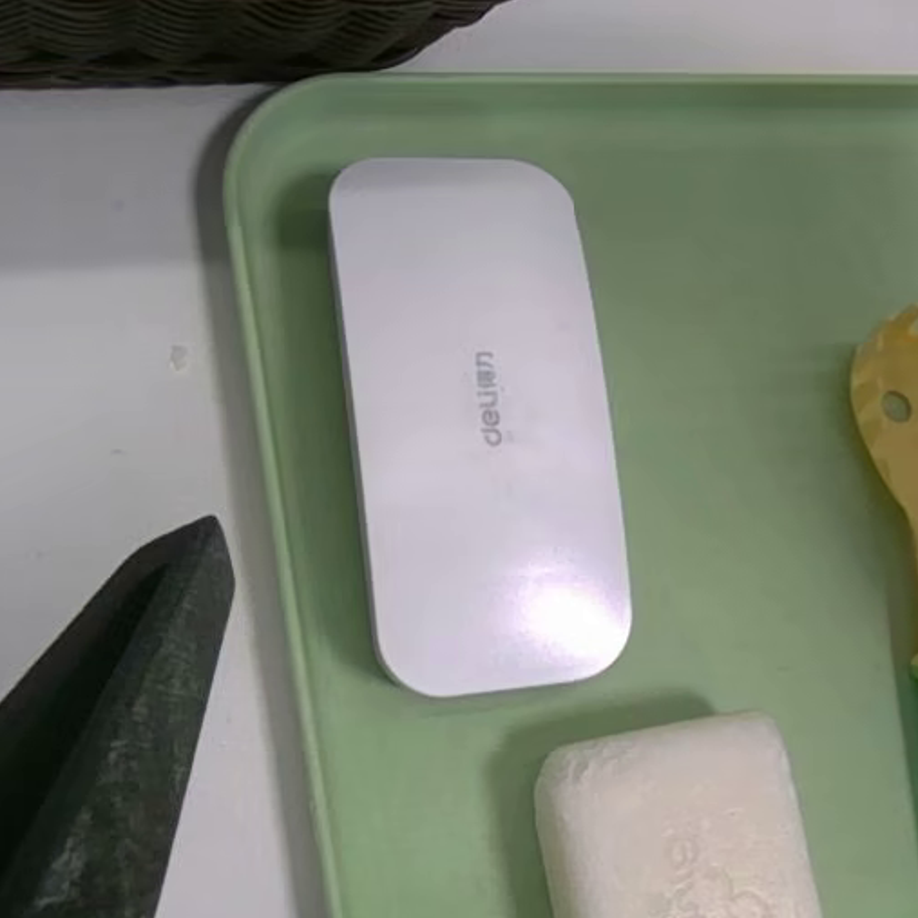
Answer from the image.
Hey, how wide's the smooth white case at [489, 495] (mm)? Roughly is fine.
61 millimeters
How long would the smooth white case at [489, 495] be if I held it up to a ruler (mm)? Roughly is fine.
130 millimeters
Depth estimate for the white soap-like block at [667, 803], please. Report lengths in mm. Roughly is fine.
271 millimeters
